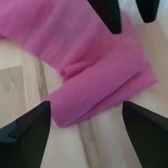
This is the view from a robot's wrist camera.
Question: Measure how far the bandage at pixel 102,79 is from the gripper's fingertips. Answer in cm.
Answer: 4.0

